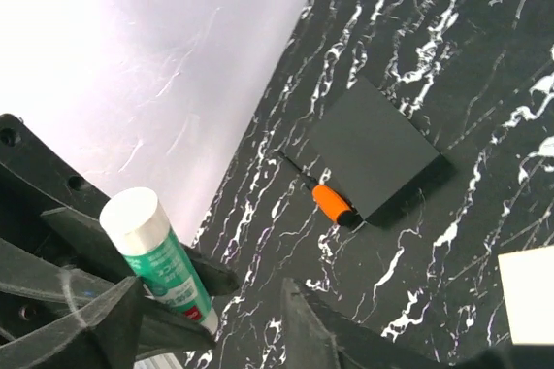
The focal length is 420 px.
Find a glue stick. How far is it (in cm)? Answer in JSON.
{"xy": [136, 223], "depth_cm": 13.0}
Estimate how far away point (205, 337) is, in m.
0.158
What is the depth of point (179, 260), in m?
0.148
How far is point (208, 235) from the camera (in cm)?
69.9
